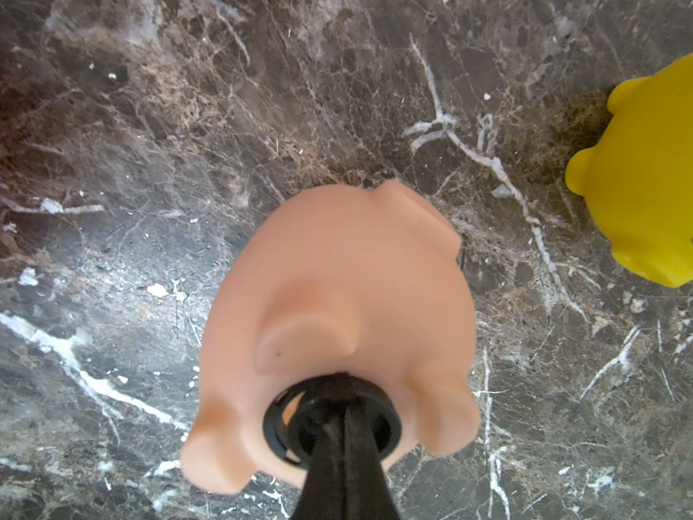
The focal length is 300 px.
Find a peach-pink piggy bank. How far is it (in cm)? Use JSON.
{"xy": [344, 292], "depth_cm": 8.5}
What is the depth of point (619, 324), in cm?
23.7
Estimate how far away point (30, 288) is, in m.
0.161
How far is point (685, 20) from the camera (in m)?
0.192
